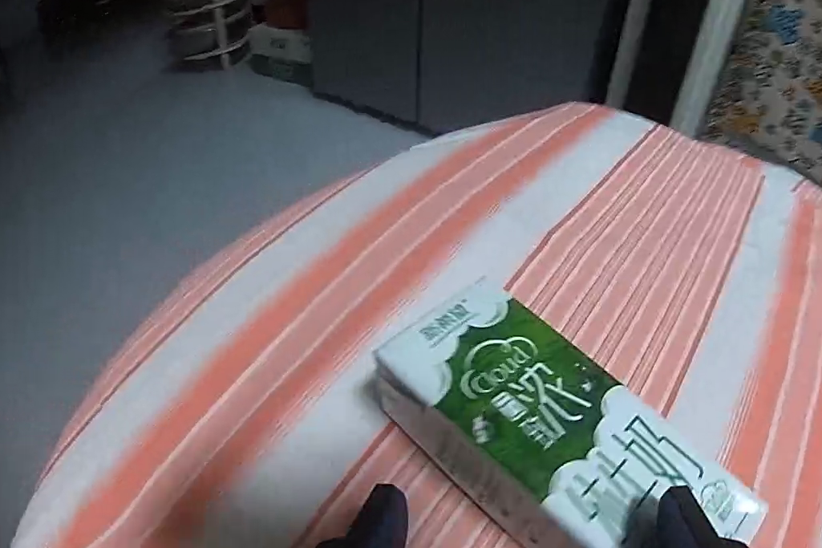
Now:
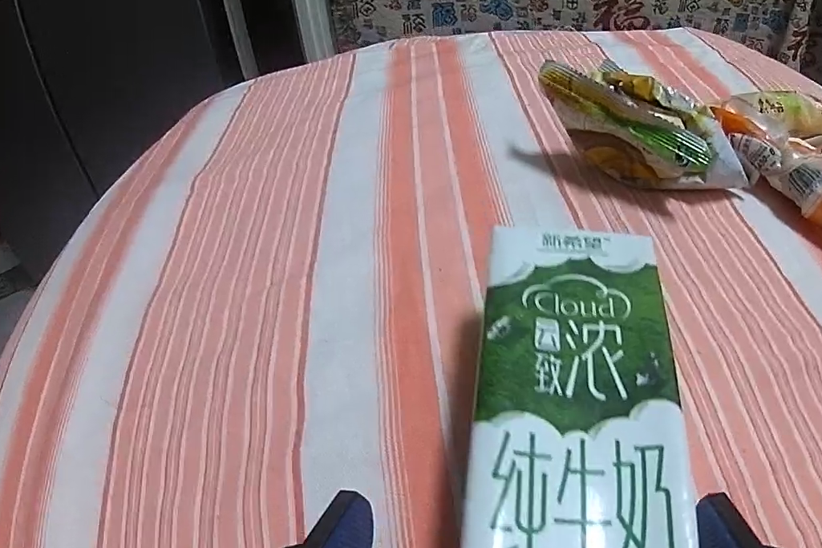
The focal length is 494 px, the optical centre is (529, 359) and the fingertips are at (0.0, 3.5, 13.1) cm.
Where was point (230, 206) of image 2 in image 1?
[590, 289]
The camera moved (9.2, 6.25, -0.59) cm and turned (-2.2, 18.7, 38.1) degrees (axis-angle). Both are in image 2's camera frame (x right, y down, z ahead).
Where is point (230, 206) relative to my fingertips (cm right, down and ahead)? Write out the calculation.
Match in image 1: (590, 289)
Lens distortion: too large to triangulate
Depth by eye ≈ 21.4 cm
Right of the camera ≈ -15.6 cm
Down from the camera ≈ -8.0 cm
Offset = (right, down, depth) − fingertips = (-15.6, -8.0, 21.4) − (0.0, 3.5, 13.1) = (-15.6, -11.5, 8.3) cm
Between the fingers? no
